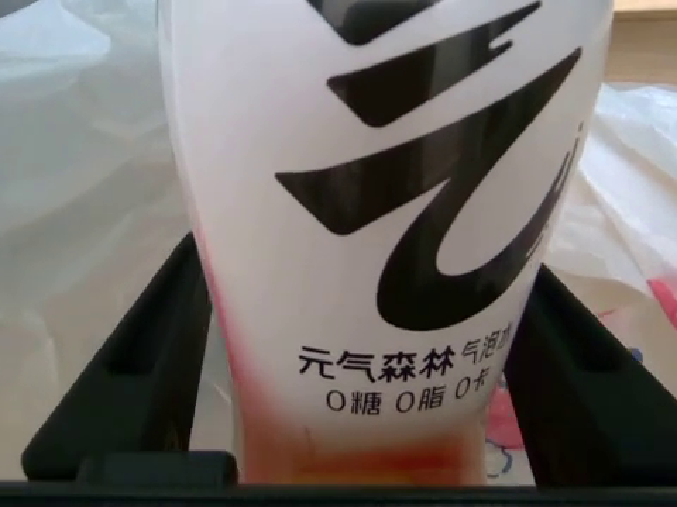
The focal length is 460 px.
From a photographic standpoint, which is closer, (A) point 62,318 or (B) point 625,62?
(A) point 62,318

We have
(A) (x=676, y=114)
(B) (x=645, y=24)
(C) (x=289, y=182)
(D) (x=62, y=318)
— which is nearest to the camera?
(C) (x=289, y=182)

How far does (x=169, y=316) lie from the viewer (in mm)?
87

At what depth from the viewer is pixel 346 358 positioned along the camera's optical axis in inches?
2.75

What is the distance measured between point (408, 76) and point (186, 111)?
29 mm

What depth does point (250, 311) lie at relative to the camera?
6.9cm

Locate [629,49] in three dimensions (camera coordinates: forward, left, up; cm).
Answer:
(29.9, -18.5, 13.0)

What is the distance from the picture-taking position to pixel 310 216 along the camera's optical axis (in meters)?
0.06

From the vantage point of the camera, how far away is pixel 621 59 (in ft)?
0.99

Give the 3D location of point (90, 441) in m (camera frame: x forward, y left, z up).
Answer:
(0.062, 0.035, -0.026)

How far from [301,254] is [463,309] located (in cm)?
2.6

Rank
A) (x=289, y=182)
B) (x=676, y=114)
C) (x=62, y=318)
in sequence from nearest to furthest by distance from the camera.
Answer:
(x=289, y=182), (x=676, y=114), (x=62, y=318)

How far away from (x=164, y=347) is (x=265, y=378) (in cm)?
1.9

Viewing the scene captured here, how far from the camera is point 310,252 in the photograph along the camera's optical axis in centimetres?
6.2

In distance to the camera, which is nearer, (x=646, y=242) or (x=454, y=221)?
(x=454, y=221)

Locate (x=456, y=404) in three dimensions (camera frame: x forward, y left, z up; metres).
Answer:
(0.079, -0.020, -0.026)

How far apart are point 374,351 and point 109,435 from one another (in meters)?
0.04

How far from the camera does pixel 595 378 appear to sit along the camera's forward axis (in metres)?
0.08

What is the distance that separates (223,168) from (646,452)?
70mm

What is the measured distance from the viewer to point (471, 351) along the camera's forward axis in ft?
0.24

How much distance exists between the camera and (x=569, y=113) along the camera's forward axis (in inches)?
2.42

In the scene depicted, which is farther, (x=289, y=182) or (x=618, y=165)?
(x=618, y=165)
